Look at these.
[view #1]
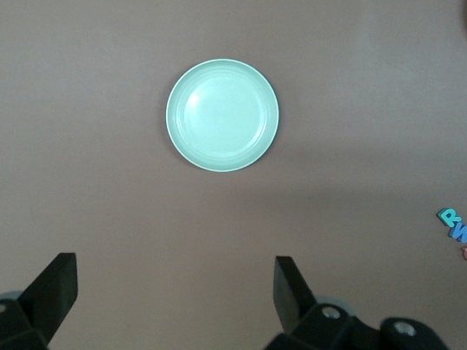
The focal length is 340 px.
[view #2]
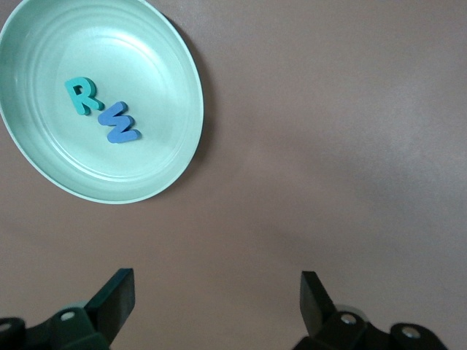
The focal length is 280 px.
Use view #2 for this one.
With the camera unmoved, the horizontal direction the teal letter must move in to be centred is right.
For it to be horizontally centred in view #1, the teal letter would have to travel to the left.
